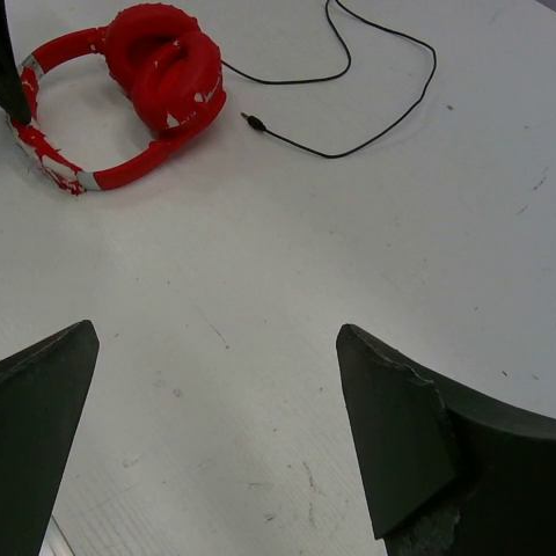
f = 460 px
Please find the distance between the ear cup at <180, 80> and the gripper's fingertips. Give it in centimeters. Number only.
28.2

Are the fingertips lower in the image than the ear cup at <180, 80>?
yes

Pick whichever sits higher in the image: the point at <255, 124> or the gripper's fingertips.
the point at <255, 124>

